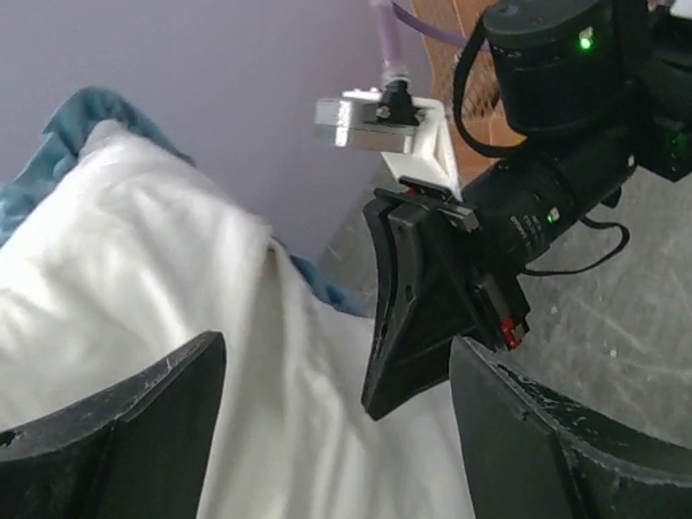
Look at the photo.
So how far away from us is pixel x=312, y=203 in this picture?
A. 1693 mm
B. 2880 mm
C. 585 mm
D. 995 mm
D. 995 mm
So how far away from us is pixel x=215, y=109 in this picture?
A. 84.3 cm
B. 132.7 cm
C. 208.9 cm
A. 84.3 cm
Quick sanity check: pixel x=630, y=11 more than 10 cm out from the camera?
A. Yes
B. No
A. Yes
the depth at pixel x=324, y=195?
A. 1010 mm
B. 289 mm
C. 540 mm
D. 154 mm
A. 1010 mm
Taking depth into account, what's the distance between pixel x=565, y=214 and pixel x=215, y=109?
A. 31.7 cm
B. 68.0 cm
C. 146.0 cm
B. 68.0 cm
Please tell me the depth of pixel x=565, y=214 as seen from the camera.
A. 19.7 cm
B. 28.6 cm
B. 28.6 cm
